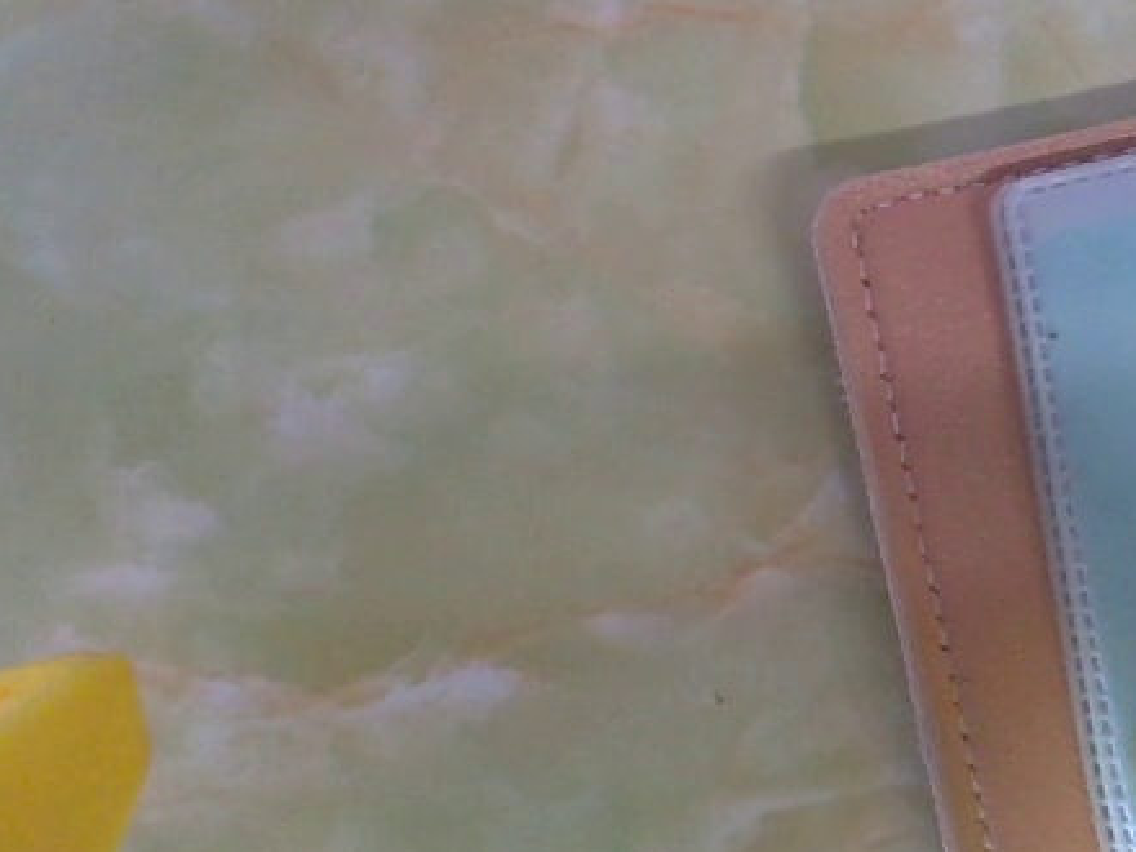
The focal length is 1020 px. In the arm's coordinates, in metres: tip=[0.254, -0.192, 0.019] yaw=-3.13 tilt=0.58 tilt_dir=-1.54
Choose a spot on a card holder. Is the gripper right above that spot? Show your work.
Card holder: at (917, 285)
Going straight down, the gripper lands at: (645, 628)
Error right in the picture ~ 0.027 m
Error up in the picture ~ 0.035 m
Picture right, in the arm's axes = (cos(yaw), sin(yaw)) = (cos(-3.13), sin(-3.13)) = (-1.000, -0.012)
Picture up, in the arm's axes = (-sin(yaw), cos(yaw)) = (0.012, -1.000)
Move = error right * picture right + error up * picture up = 0.027 * (-1.000, -0.012) + 0.035 * (0.012, -1.000) = (-0.027, -0.035) m
Target = tip + move = (0.254, -0.192) + (-0.027, -0.035) = (0.227, -0.227) m
Length of the move = sqrt((-0.027)**2 + (-0.035)**2) = 0.044 m
Lined up (within 0.02 m)? 0.044 >= 0.02, so no
